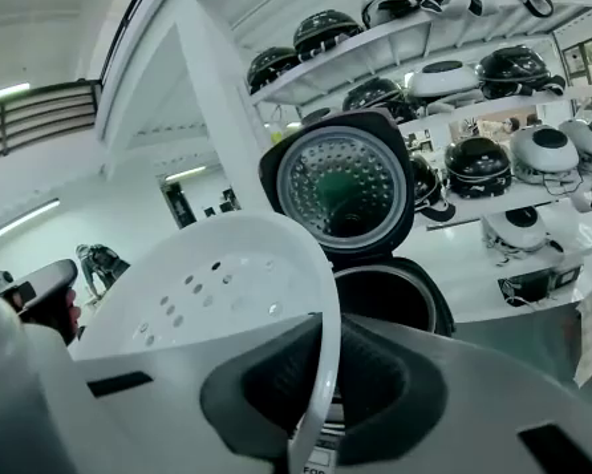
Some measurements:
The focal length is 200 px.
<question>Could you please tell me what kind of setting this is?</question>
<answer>An indoor workshop or storage room</answer>
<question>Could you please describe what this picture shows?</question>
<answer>A wrist or gripper camera looks past a white, perforated bowl-like object towards an open cooker with a dimpled lid, with shelves of black and white rounded appliances behind it.</answer>
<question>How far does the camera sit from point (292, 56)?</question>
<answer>Approximately 81.1 cm</answer>
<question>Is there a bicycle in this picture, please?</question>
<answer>No, there is no bicycle in view.</answer>
